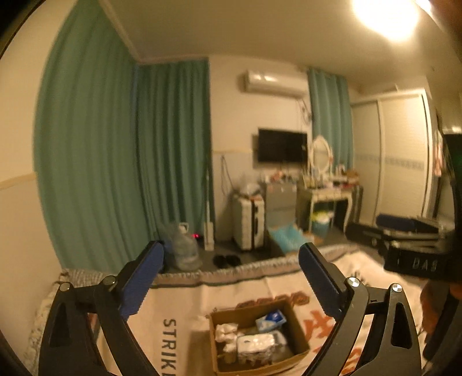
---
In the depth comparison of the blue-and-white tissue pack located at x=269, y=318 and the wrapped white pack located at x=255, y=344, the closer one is the wrapped white pack.
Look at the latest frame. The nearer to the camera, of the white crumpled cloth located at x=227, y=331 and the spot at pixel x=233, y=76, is the white crumpled cloth located at x=227, y=331.
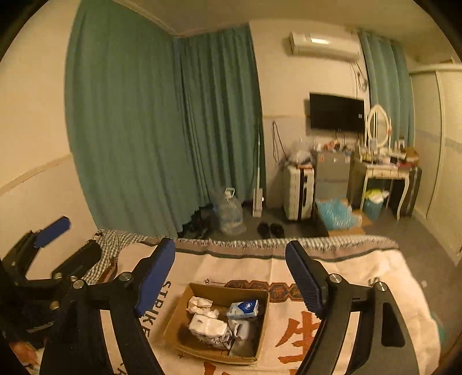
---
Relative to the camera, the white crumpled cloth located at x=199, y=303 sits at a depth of 0.40 meters.
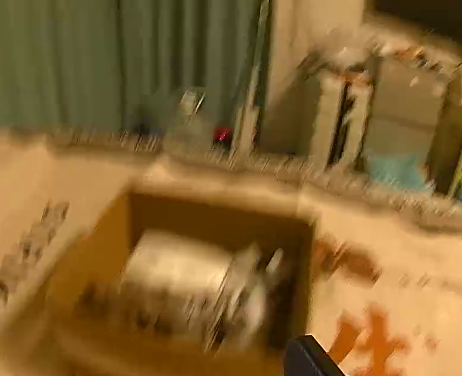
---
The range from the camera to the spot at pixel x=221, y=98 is 2.23 meters.
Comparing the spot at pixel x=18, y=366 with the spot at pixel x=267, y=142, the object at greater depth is the spot at pixel x=267, y=142.
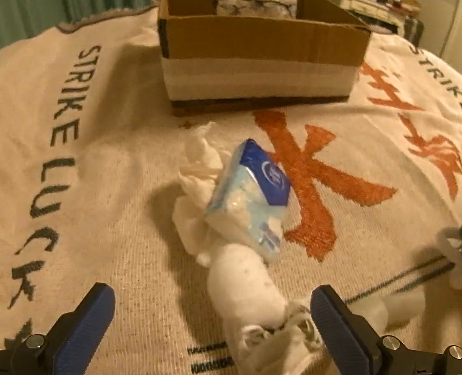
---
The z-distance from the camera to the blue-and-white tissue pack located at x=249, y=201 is 0.15 meters.
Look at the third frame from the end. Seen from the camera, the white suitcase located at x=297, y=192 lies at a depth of 1.71 meters.
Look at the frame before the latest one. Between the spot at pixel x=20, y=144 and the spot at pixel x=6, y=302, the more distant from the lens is the spot at pixel x=20, y=144.
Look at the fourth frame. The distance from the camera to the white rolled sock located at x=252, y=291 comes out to 0.13 meters.
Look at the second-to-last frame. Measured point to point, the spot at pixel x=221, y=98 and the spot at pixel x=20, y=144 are 1.72 meters apart.
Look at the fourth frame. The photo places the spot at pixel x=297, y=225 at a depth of 0.19 meters.
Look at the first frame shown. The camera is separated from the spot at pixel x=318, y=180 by 2.14 meters.
